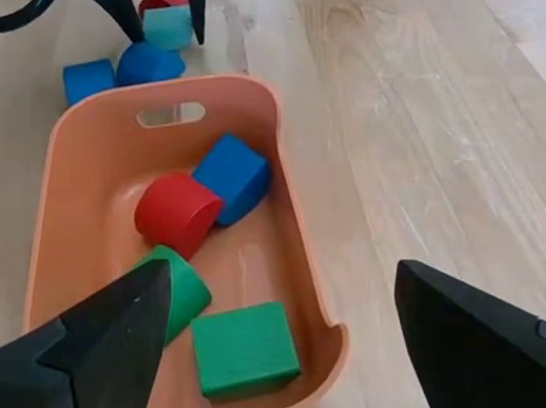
Q1. Suppose someone stood far beyond both objects, looking straight back toward the camera. Which would be nearer to them, the green half-round block at (189, 295) or the light blue block at (168, 22)?
A1. The light blue block

Q2. Should the photographer's focus distance for the light blue block at (168, 22) be set nearer or farther compared with that for the green half-round block at (189, 295)?
A2. Farther

Q3. If this photo were printed and then turned round through a full circle, which side would the light blue block at (168, 22) be on, left or right?
A3. Left

Q4. If a scanner read this picture from top to bottom, which of the light blue block at (168, 22) or the red block at (181, 206) would get scanned first?
A4. The light blue block

Q5. Reading the picture upward from its lower edge, which comes last, the red block at (181, 206) or the green half-round block at (189, 295)?
A5. The red block

